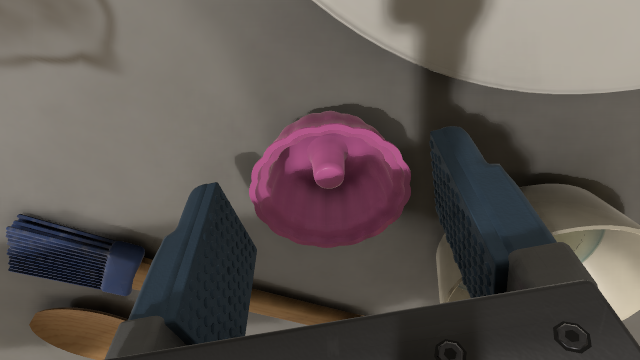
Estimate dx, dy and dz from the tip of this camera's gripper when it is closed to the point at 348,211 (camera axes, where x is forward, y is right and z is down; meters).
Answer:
(0.026, 0.008, 0.007)

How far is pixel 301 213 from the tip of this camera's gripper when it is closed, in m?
0.027

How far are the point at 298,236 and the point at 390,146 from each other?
2.18 inches

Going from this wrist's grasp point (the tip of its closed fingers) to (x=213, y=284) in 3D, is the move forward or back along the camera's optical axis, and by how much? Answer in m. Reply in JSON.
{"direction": "back", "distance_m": 0.025}

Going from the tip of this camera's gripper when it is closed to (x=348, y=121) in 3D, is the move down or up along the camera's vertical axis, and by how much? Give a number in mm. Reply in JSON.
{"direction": "up", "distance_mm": 27}

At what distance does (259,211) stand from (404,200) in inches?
2.17

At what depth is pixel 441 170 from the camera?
106 millimetres

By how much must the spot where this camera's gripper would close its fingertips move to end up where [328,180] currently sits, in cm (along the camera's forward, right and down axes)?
(1.0, -0.1, -0.6)

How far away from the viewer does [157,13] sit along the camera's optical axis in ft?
0.389

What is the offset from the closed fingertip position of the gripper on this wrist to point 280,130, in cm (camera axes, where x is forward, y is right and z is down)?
(1.7, -2.1, -2.7)

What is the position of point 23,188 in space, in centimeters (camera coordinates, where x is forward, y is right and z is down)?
(16.3, -13.4, 0.4)

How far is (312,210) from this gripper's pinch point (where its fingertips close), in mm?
28

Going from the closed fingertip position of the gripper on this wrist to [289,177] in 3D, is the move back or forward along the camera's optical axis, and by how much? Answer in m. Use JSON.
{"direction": "forward", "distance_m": 0.026}

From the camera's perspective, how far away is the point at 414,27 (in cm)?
10.0

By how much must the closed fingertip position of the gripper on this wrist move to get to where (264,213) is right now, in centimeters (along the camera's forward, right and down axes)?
(0.9, -2.6, 0.7)

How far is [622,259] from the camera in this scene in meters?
0.166

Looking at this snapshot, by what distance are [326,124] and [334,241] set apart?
5.6 cm

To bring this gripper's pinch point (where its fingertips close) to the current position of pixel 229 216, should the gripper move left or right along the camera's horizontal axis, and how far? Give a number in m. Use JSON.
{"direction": "left", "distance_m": 0.036}

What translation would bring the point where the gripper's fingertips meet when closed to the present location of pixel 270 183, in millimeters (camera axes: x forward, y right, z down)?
(10, -24, -5)

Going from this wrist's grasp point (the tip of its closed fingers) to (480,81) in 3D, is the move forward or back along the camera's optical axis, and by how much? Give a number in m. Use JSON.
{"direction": "back", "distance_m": 0.022}
